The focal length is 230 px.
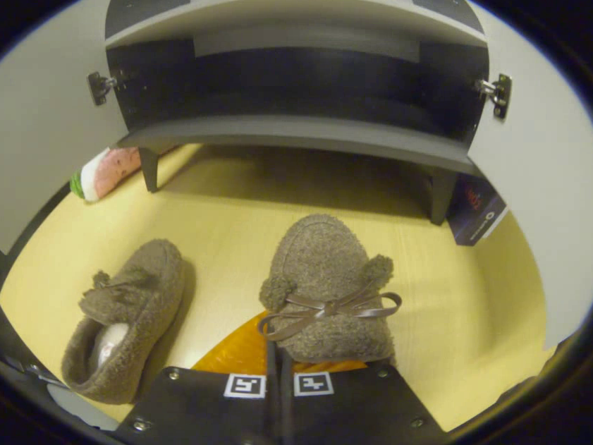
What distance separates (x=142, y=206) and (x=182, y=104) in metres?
0.236

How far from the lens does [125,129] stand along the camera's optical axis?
234 mm

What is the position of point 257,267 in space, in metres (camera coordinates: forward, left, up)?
(0.256, 0.044, -0.059)

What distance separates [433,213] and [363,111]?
198 millimetres

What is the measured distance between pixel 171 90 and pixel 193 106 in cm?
6.5

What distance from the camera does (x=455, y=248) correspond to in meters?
0.276

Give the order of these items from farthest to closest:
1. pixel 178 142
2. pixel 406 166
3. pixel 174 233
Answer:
pixel 406 166 > pixel 174 233 > pixel 178 142

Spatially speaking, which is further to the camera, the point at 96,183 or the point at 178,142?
the point at 96,183

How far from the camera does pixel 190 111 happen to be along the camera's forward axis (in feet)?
1.008

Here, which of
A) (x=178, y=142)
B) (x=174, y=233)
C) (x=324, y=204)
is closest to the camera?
(x=178, y=142)

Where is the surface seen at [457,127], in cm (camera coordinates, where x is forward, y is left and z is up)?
(25.6, -24.8, 16.0)

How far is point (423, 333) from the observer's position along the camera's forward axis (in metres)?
0.195

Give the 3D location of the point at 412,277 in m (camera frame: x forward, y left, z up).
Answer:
(0.246, -0.142, -0.075)

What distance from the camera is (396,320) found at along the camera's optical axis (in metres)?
0.209

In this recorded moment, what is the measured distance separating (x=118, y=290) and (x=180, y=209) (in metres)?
0.203

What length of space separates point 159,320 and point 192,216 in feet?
0.615

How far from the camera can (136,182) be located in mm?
369

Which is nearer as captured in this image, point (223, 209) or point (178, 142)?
point (178, 142)

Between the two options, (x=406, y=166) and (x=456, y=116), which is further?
(x=406, y=166)

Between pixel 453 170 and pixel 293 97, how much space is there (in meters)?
0.290

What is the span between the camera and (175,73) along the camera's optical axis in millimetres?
300

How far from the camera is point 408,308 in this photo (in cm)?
21.9

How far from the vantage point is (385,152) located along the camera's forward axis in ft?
0.703
